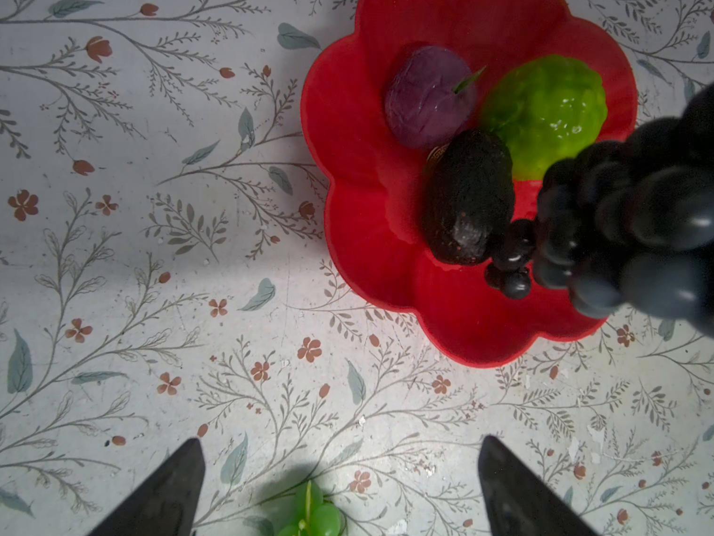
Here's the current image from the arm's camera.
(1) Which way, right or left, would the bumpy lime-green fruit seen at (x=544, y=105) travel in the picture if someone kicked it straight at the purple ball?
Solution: Left
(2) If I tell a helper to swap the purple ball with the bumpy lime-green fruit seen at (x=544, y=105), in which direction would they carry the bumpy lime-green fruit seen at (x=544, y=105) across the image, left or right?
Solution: Left
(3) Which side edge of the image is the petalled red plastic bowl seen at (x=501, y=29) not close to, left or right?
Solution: Left
